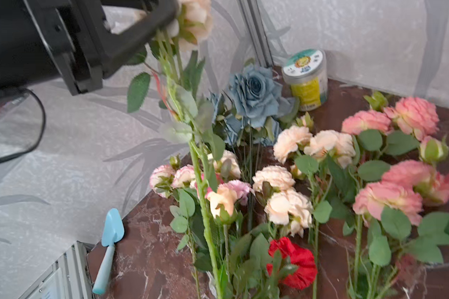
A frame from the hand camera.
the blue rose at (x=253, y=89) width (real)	9.2 centimeters
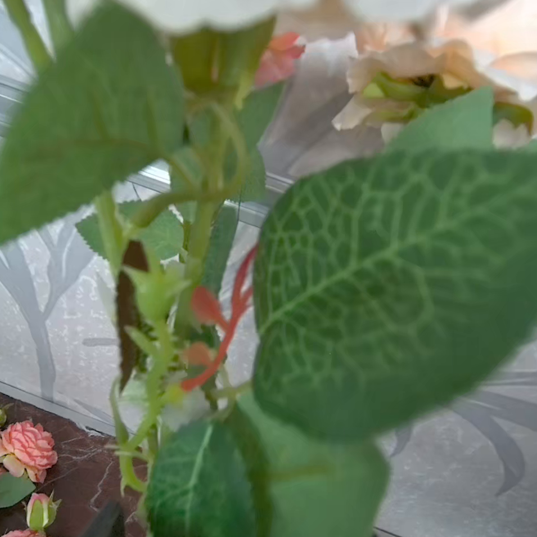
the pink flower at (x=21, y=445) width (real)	6.5 centimeters
